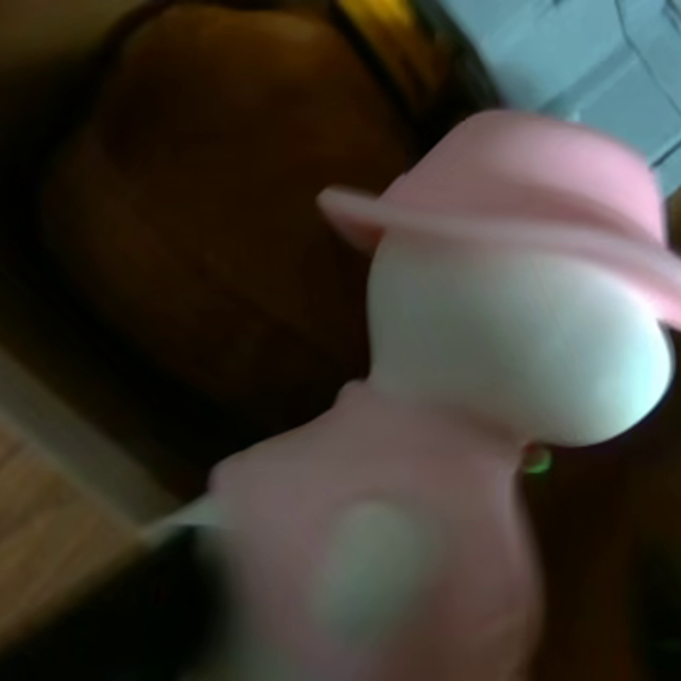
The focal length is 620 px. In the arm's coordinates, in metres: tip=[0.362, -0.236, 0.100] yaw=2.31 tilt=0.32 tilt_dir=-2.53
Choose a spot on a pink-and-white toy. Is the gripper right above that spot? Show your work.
Pink-and-white toy: pixel (532, 286)
Spot straight below the gripper: (403, 559)
Offset right in the picture ≈ 0.019 m
Offset up in the picture ≈ 0.043 m
Picture right, in the arm's axes = (cos(yaw), sin(yaw)) = (cos(2.31), sin(2.31)) = (-0.674, 0.739)
Picture up, in the arm's axes = (-sin(yaw), cos(yaw)) = (-0.739, -0.674)
Move = offset right · picture right + offset up · picture up = 0.019 · (-0.674, 0.739) + 0.043 · (-0.739, -0.674) = (-0.045, -0.015) m
New position = tip + move = (0.362, -0.236) + (-0.045, -0.015) = (0.317, -0.251) m
Distance to move = √((-0.045)² + (-0.015)²) = 0.047 m
Lined up (within 0.02 m)? 0.047 ≥ 0.02, so no
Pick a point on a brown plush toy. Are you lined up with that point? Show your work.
Brown plush toy: pixel (246, 116)
Spot straight below the gripper: (403, 559)
Offset right in the picture ≈ -0.029 m
Offset up in the picture ≈ 0.072 m
Picture right, in the arm's axes = (cos(yaw), sin(yaw)) = (cos(2.31), sin(2.31)) = (-0.674, 0.739)
Picture up, in the arm's axes = (-sin(yaw), cos(yaw)) = (-0.739, -0.674)
Move = offset right · picture right + offset up · picture up = -0.029 · (-0.674, 0.739) + 0.072 · (-0.739, -0.674) = (-0.034, -0.070) m
New position = tip + move = (0.362, -0.236) + (-0.034, -0.070) = (0.328, -0.306) m
Distance to move = √((-0.034)² + (-0.070)²) = 0.078 m
Lined up (within 0.02 m)? 0.078 ≥ 0.02, so no
